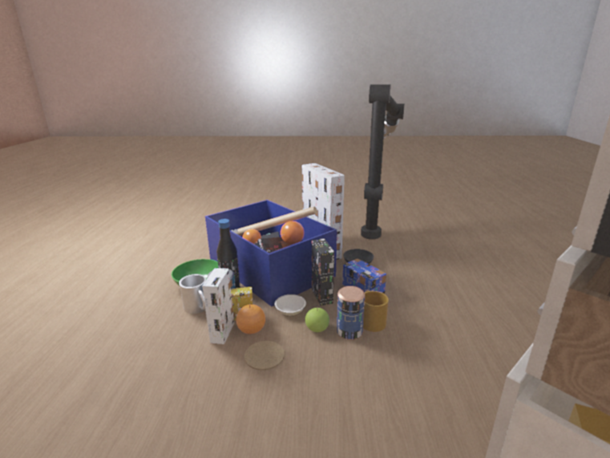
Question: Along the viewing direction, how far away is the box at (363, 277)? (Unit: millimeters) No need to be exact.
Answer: 1104 millimeters

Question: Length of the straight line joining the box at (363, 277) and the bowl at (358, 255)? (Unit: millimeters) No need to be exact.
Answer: 248 millimeters

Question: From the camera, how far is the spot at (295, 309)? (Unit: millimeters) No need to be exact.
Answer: 1070 millimeters

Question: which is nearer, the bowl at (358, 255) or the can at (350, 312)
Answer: the can

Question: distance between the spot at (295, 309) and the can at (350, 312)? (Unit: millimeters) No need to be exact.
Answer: 208 millimeters

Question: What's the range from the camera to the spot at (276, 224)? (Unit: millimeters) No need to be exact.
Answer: 1223 millimeters

